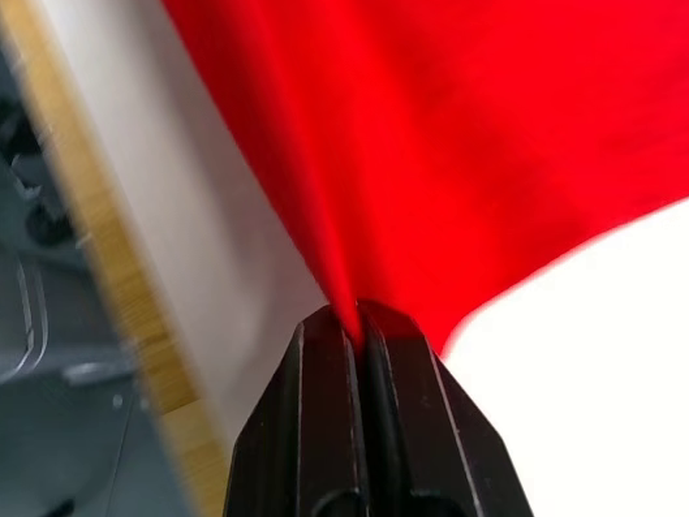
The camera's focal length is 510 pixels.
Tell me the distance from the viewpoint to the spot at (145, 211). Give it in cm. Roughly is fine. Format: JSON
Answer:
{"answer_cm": 13}
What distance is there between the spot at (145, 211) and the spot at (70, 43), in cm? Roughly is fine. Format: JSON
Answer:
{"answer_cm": 5}
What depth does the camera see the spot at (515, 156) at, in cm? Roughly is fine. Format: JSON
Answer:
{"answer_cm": 11}
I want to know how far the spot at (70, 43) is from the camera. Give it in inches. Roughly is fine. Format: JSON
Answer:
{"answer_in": 5}
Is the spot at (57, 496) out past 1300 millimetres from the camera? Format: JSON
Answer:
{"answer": false}
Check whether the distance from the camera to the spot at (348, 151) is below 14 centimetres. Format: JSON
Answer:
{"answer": true}
